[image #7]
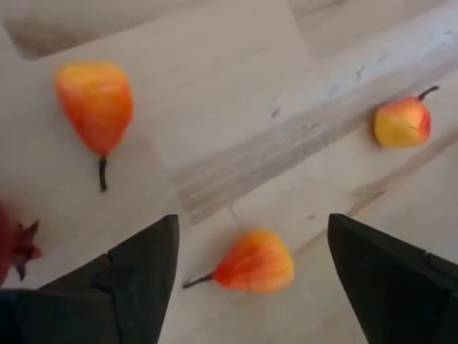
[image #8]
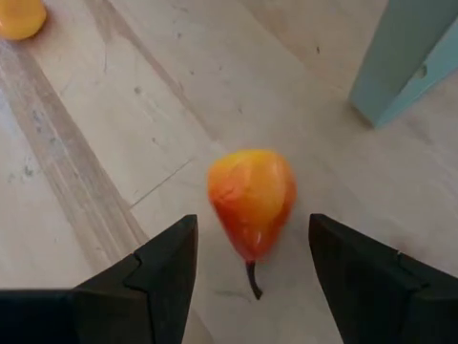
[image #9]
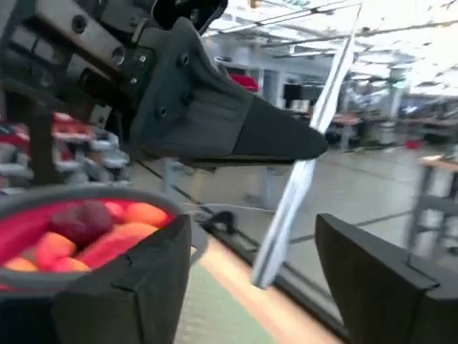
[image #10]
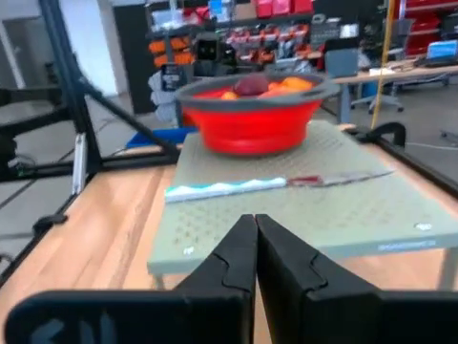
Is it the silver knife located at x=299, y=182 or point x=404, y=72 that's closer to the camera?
the silver knife located at x=299, y=182
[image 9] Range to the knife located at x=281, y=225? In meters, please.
about 0.139 m
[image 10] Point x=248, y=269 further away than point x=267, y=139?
no
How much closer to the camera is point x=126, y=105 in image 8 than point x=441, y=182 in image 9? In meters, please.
2.347 m
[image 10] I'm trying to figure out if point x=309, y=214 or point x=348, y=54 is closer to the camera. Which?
point x=309, y=214
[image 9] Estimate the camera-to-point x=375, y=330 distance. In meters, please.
about 0.072 m
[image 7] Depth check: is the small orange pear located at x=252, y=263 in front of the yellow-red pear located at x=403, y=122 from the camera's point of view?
yes
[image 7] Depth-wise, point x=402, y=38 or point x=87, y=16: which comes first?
point x=87, y=16
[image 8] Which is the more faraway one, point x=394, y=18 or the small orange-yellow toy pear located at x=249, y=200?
the small orange-yellow toy pear located at x=249, y=200
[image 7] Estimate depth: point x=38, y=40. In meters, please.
about 0.117 m
